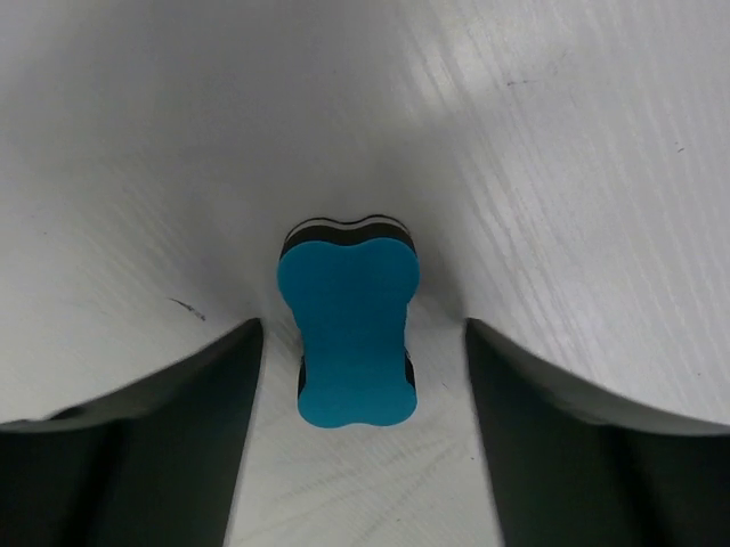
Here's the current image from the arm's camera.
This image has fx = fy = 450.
The camera's distance to the eraser seen at <348, 336> comes out to 0.134m.
The scene depth at point <483, 386> is 0.128m.
As far as I can tell, point <299, 238> is 0.124m from the camera.
The z-distance from the camera to point <534, 239> is 0.140m.
distance from the eraser seen at <348, 336> to point <711, 334> is roughly 0.133m
Measured in 3D, the distance from point <699, 215> to point <321, 382> is 0.130m.
